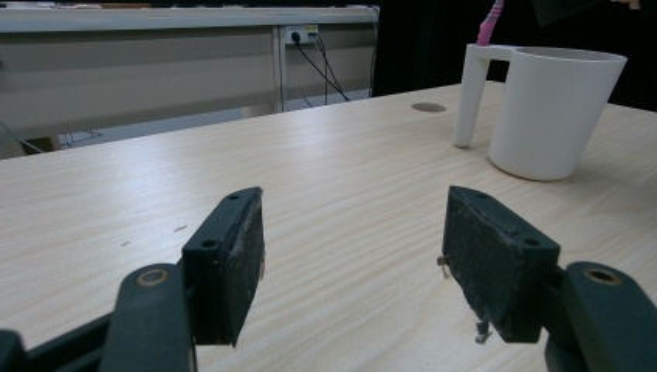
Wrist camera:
Operator: Report the depth value at the pale long bench @ (155, 62). Give it in cm.
Robot: 127.7 cm
Operator: Estimate the camera's range to pixel (98, 78). Give it in cm.
Robot: 120.3 cm
Operator: please estimate depth for the pale wood-grain table @ (333, 210)
Give it in cm.
Robot: 24.4 cm
Operator: how much further is the hollow straight handle @ (473, 95) than pixel (281, 332) from the cam
Give it in cm.
Robot: 16.2 cm
Operator: Quick one: how much further out is pixel (422, 197) than pixel (107, 245) (cm)?
Robot: 5.5 cm
